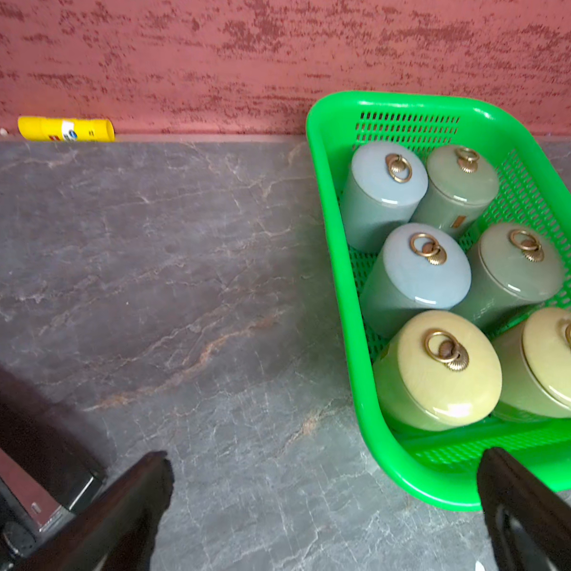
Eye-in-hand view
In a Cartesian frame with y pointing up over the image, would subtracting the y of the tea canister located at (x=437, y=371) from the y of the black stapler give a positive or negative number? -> Negative.
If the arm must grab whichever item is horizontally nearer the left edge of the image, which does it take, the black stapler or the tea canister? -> The black stapler.
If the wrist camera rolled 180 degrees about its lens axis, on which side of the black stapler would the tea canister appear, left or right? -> Left.
